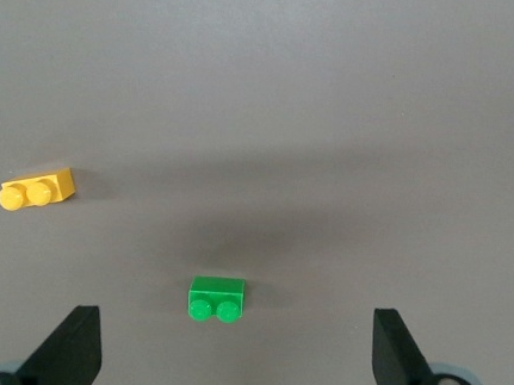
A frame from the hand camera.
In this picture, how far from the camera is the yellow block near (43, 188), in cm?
The depth is 49.4 centimeters.
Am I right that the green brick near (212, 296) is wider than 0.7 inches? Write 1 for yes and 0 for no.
1
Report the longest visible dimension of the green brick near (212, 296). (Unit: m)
I'd say 0.062 meters.
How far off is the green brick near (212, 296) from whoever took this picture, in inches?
About 21.0 inches from the camera.
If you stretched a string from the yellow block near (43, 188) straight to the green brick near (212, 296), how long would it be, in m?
Approximately 0.222 meters.
